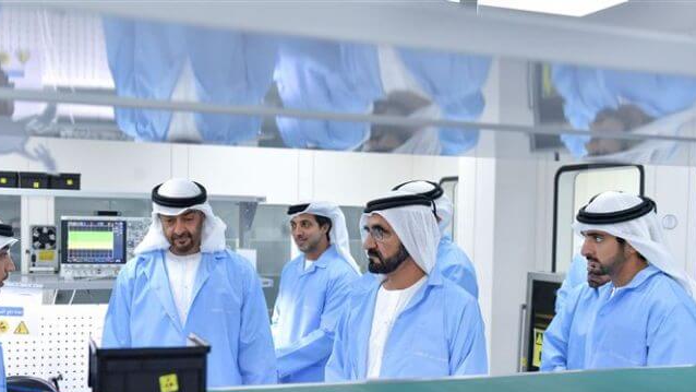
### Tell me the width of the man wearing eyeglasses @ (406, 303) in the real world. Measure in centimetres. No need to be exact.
Looks like 48 cm.

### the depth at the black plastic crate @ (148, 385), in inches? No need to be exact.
Maybe 104 in.

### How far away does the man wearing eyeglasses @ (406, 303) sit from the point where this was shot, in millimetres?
Estimated at 4212 mm.

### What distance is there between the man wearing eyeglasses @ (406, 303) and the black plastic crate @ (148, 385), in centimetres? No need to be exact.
173 cm or so.

